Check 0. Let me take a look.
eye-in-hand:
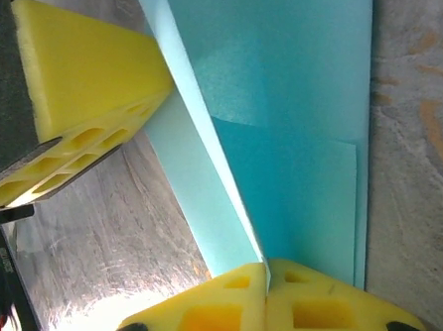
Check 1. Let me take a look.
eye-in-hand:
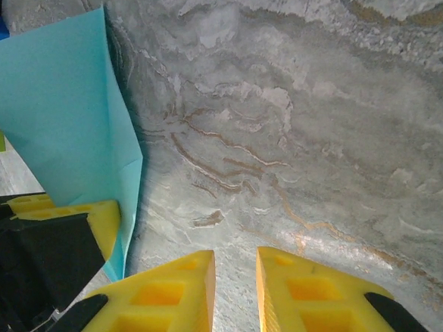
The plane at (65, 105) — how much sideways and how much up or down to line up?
left 10.7 cm, up 1.8 cm

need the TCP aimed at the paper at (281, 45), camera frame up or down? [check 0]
up

